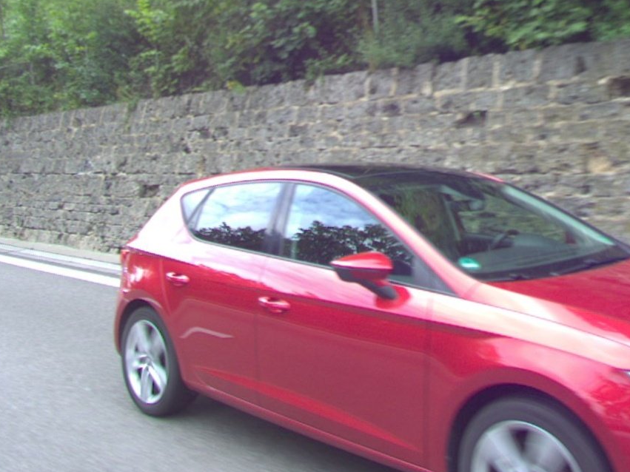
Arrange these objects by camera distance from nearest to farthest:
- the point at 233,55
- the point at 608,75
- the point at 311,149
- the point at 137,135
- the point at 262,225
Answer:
1. the point at 262,225
2. the point at 608,75
3. the point at 311,149
4. the point at 233,55
5. the point at 137,135

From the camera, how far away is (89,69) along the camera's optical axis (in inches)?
562

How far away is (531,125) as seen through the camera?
6.54m

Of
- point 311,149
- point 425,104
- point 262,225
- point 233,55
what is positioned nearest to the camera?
point 262,225

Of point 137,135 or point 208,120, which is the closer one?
point 208,120

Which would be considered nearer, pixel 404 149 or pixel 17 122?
pixel 404 149

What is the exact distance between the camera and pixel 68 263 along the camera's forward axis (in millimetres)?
12271

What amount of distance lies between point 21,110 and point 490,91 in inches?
466

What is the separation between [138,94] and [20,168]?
3929 millimetres

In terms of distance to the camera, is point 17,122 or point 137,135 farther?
point 17,122

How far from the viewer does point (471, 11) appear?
741 centimetres

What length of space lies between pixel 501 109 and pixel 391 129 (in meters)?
1.41

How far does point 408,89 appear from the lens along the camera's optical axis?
307 inches

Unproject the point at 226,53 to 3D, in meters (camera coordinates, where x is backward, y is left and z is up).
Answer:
(-10.66, 1.26, 2.56)

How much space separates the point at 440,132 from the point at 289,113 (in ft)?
8.39

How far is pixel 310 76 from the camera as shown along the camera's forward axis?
9.24m

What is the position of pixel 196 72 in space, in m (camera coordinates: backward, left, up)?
(-11.90, 1.86, 2.54)

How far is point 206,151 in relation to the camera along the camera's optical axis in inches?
415

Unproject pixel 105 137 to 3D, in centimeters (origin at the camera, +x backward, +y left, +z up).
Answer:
(-1300, 351, 165)

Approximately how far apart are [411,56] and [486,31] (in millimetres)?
961

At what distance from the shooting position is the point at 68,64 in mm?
15155

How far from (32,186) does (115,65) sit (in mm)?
2867

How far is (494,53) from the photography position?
777cm
